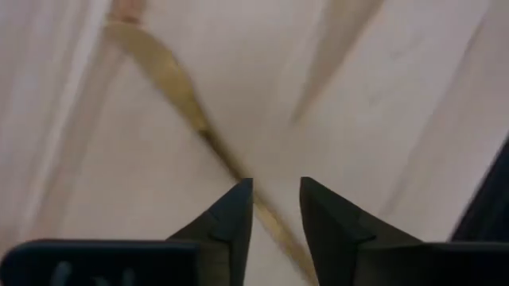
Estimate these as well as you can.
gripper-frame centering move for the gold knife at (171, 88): 5.2 cm to the left, 3.9 cm up
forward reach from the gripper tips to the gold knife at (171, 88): 3.1 cm
